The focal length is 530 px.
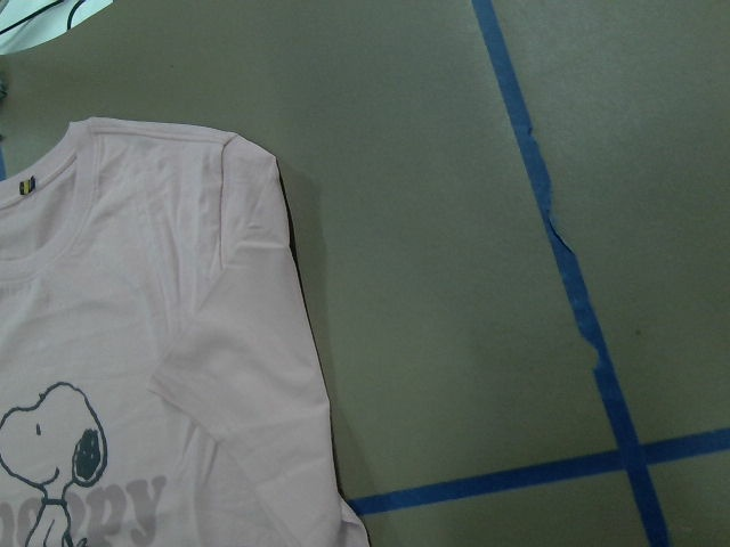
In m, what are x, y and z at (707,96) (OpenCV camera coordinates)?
(0.169, -0.087, 0.260)

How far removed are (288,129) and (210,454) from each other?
218 millimetres

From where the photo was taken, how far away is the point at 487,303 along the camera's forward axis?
28.9 cm

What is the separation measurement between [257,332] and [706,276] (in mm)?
251

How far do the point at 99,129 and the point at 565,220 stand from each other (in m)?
0.343

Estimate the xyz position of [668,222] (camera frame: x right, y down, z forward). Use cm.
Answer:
(15.0, -2.4, 26.1)

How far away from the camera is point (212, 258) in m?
0.356

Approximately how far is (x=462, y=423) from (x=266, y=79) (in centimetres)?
25.4

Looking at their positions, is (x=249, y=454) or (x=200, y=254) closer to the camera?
(x=249, y=454)

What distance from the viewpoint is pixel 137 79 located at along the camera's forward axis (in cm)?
39.6

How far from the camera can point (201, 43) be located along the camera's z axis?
0.378 metres

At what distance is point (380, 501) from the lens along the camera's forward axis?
0.986 feet

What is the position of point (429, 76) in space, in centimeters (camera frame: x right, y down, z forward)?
(3.7, -11.6, 31.4)

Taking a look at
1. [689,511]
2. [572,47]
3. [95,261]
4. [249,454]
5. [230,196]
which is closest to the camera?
[689,511]

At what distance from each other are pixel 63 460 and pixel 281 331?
20.5 cm

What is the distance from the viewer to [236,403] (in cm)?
33.6

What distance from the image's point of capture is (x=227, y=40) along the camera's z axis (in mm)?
370

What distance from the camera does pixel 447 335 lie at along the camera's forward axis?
29.5 centimetres

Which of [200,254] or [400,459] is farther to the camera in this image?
[200,254]

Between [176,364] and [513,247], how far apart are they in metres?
0.226

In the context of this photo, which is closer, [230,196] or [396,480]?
[396,480]

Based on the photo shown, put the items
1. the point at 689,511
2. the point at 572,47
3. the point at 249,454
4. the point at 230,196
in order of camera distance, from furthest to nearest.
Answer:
the point at 230,196 → the point at 249,454 → the point at 572,47 → the point at 689,511

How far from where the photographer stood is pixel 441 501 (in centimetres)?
28.8
